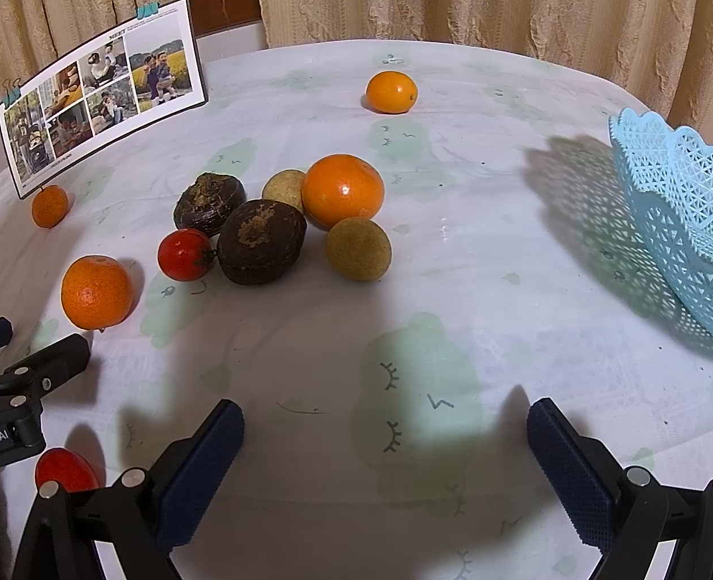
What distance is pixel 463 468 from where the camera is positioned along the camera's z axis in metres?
0.097

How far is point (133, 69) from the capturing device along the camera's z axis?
0.279 metres

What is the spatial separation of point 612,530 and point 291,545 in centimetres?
8.9

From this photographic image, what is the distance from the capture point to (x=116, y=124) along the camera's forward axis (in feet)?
1.000

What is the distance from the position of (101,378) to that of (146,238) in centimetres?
9.2

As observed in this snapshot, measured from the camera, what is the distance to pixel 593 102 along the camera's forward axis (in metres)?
0.298

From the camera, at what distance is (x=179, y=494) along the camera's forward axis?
0.064 metres

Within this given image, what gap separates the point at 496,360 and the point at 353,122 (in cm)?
21.1

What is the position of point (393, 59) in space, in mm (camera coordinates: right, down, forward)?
(40, -283, 360)

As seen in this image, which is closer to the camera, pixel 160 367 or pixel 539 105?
pixel 160 367

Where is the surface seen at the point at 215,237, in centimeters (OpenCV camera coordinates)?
(-7.6, -2.9, 17.5)

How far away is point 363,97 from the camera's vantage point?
28.5cm

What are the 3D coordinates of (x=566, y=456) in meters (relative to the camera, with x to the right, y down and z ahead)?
(0.055, 0.043, 0.072)

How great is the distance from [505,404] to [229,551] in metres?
0.106

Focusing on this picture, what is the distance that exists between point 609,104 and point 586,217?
0.294 m

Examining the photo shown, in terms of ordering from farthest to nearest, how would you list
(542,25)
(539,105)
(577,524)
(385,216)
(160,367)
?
(542,25), (539,105), (385,216), (160,367), (577,524)

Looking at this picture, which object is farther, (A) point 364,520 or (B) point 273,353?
(B) point 273,353

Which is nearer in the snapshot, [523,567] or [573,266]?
[523,567]

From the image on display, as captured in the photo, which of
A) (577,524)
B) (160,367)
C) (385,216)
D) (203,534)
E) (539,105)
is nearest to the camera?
(577,524)

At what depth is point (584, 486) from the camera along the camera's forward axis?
0.060 metres

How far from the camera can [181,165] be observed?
0.238 metres

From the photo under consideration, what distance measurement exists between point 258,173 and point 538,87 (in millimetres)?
326

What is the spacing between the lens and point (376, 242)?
0.139m
